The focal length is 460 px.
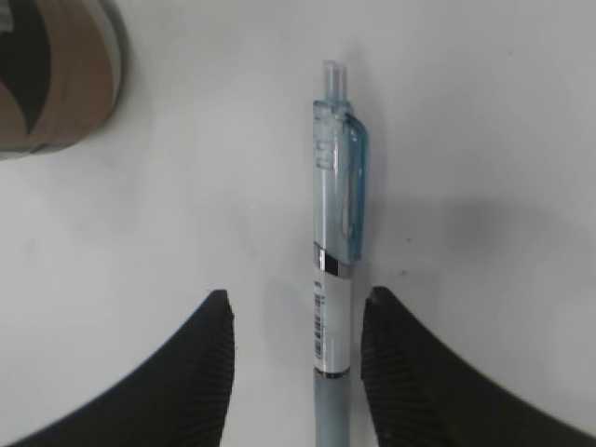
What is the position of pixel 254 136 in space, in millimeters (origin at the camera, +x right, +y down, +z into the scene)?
(-14, -22, 144)

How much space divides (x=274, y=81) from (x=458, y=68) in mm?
53

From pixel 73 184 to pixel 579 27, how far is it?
0.533 feet

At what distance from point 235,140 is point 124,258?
5.9cm

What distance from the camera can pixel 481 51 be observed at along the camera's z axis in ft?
0.42

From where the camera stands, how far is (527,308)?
0.452 feet

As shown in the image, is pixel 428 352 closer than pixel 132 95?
Yes

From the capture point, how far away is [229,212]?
15.0 centimetres

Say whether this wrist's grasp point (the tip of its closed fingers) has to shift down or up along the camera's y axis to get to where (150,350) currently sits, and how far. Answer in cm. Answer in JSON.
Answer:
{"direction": "down", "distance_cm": 2.7}

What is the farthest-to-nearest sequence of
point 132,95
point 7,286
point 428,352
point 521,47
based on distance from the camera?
point 7,286, point 132,95, point 521,47, point 428,352

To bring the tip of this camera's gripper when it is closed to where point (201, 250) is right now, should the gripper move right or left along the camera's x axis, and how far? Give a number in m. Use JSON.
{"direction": "left", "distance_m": 0.032}

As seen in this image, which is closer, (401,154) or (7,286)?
(401,154)

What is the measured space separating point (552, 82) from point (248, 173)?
3.58 inches

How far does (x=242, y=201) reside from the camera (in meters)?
0.15

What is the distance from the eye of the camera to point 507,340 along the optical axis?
14.1 cm

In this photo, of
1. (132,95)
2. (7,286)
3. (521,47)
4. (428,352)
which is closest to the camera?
(428,352)

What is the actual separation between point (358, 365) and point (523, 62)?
0.342ft

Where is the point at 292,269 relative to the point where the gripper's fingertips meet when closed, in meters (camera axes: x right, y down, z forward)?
(-0.001, -0.005, 0.029)

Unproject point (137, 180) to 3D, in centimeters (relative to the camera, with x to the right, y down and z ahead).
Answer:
(-5.5, -0.9, 15.5)

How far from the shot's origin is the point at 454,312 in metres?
0.14

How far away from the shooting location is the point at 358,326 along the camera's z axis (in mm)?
150

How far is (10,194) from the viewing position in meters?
0.17

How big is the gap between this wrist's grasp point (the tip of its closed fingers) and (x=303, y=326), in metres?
0.04

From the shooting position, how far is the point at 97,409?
0.226 ft

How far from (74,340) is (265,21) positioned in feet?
0.44

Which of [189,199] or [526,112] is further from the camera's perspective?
[189,199]

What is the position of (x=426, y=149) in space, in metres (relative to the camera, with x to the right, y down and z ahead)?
(0.037, -0.017, 0.135)
